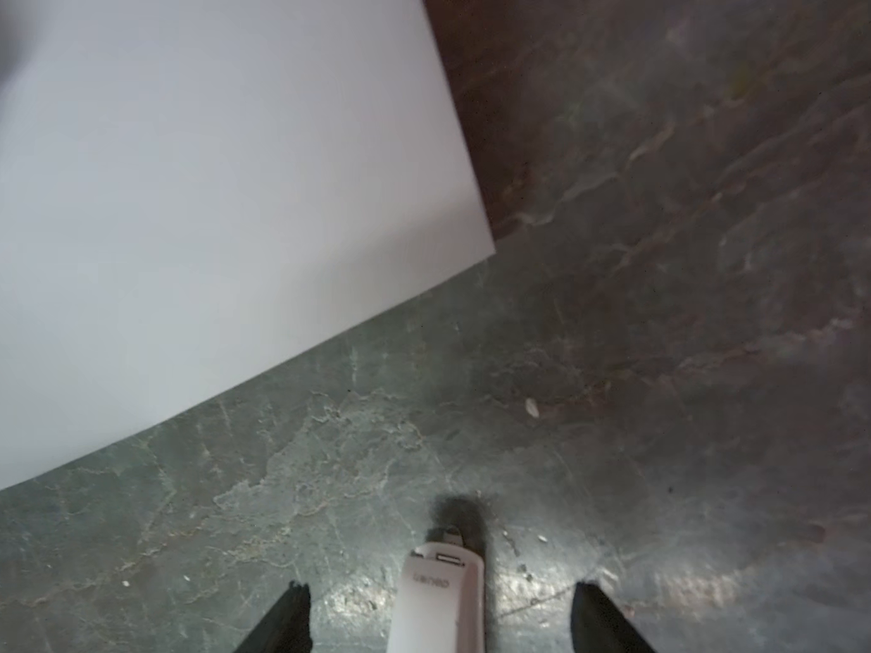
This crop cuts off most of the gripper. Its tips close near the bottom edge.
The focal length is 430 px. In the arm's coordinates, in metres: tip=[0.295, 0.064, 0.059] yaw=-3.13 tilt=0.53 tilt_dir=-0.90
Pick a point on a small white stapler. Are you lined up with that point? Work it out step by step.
Small white stapler: at (435, 650)
Spot straight below the gripper: (488, 526)
Gap right in the picture ~ -0.007 m
Gap up in the picture ~ -0.022 m
Picture right, in the arm's axes = (cos(yaw), sin(yaw)) = (cos(-3.13), sin(-3.13)) = (-1.000, -0.012)
Picture up, in the arm's axes = (-sin(yaw), cos(yaw)) = (0.012, -1.000)
Move = gap right * picture right + gap up * picture up = -0.007 * (-1.000, -0.012) + (-0.022) * (0.012, -1.000) = (0.007, 0.022) m
New position = tip + move = (0.295, 0.064) + (0.007, 0.022) = (0.302, 0.086) m
Distance to move = sqrt(0.007**2 + 0.022**2) = 0.023 m
Lined up (within 0.02 m)? 0.023 >= 0.02, so no
